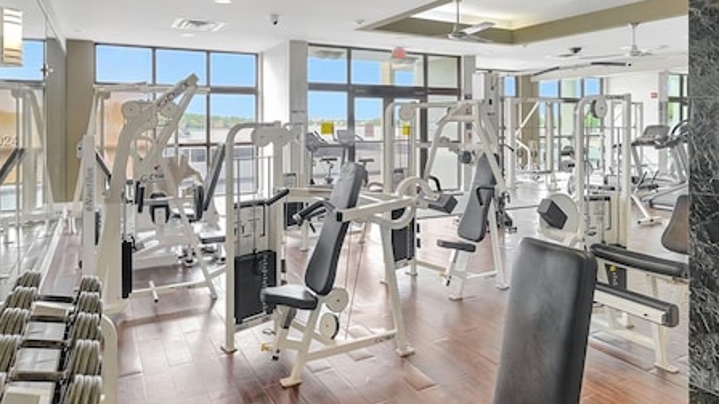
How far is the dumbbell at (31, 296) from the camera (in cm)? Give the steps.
Opposite edges: (4, 302), (99, 309)
True size ≈ 30.3 cm
Size in pixels = √((99 − 4)² + (309 − 302)²) = 95 px
Focal length ≈ 500 px
Depth = focal length × true size ÷ size in pixels = 500 × 30.3 ÷ 95 = 159.5 cm
